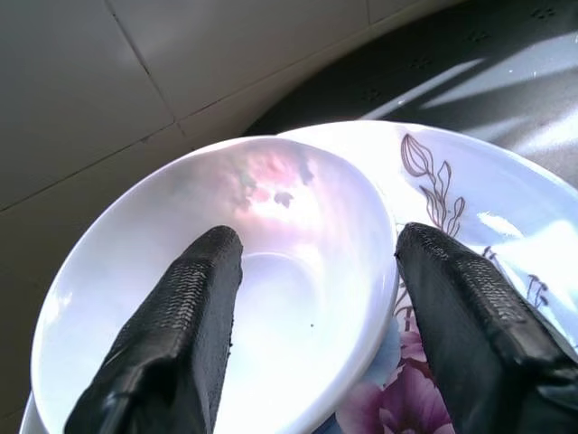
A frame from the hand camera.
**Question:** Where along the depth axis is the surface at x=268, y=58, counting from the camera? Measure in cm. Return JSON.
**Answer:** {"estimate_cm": 31.8}

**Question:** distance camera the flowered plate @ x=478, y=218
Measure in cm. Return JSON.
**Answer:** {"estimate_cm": 14.4}

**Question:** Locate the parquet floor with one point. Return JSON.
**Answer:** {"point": null}

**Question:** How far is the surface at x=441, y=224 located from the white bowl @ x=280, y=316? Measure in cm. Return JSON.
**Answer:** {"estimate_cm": 7.9}

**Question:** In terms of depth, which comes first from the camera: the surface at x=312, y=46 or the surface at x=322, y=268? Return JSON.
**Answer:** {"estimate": "surface at x=322, y=268"}

